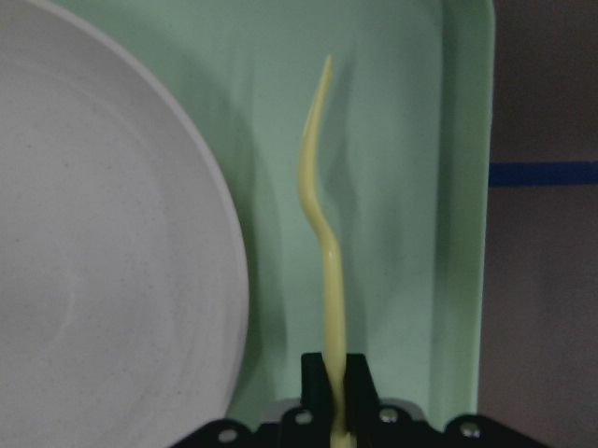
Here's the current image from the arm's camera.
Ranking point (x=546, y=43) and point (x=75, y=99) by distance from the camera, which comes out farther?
point (x=546, y=43)
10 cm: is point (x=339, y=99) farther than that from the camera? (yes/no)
yes
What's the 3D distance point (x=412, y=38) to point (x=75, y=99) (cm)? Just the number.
12.8
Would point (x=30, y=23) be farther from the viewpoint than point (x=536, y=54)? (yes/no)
no
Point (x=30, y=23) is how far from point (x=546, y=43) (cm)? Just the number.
19.1
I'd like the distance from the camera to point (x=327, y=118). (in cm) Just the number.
16.9
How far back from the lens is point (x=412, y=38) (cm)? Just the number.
17.1
